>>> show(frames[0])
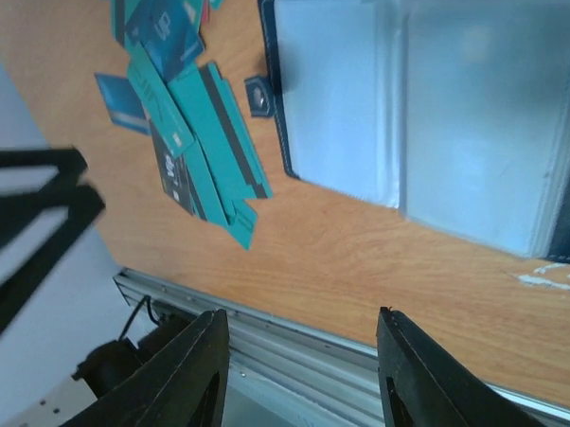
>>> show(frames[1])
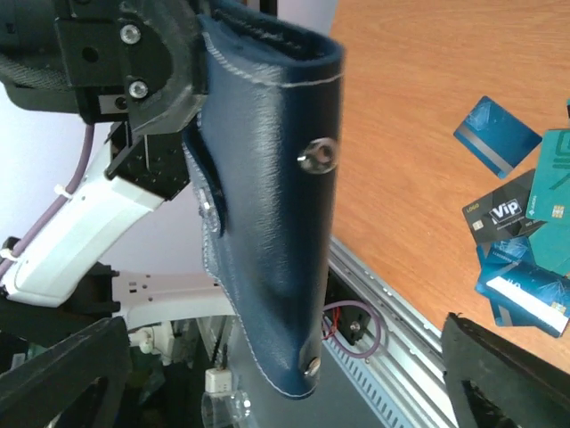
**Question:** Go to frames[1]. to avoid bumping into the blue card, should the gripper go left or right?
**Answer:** left

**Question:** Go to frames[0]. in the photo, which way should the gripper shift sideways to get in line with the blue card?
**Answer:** left

